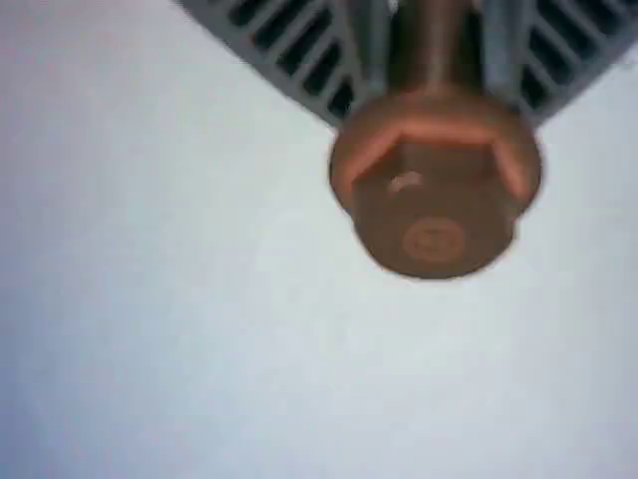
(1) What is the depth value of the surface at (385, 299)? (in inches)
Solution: 11.4 in
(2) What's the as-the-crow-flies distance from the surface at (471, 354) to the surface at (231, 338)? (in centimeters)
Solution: 15.9 cm
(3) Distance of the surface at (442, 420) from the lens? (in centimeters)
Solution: 27.9 cm
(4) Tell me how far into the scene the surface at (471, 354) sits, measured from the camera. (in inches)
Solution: 10.9 in
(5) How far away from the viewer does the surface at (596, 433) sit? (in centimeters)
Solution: 25.8 cm
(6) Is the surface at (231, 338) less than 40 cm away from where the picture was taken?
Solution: Yep
